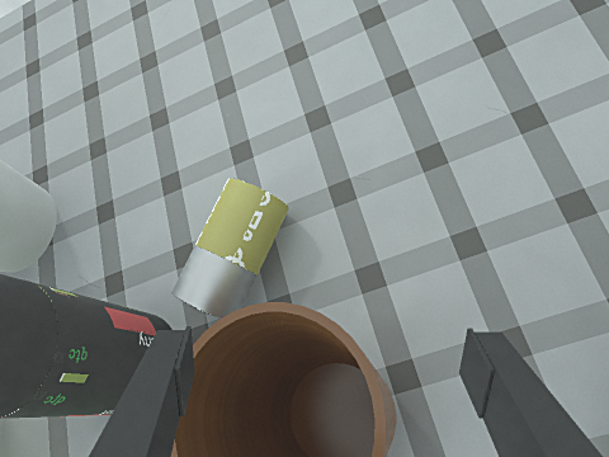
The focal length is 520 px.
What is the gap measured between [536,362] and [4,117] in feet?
1.185

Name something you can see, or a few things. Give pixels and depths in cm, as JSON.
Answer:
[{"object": "cup", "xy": [283, 390], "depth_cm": 22.3}, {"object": "bottle", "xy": [8, 347], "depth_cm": 16.7}, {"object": "battery", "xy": [230, 249], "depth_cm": 23.3}]

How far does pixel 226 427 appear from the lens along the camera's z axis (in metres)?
0.186

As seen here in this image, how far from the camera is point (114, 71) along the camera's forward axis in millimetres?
336

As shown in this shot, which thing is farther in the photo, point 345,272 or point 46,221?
point 46,221

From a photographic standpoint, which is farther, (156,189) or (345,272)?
(156,189)

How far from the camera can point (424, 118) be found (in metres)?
0.256

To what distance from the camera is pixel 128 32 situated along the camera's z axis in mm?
343

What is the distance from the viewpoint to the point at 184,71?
0.316m

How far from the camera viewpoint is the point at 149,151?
1.005 feet

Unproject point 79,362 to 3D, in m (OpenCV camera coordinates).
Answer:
(-0.085, 0.051, 0.194)

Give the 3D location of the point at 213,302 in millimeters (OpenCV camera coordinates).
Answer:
(-40, 33, 230)

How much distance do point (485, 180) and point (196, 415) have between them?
6.20 inches

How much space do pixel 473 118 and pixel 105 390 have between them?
20.3 centimetres

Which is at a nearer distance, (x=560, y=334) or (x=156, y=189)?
(x=560, y=334)

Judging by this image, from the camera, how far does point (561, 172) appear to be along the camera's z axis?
228 millimetres

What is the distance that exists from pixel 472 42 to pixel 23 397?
248 millimetres

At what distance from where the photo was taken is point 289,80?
28.9 centimetres
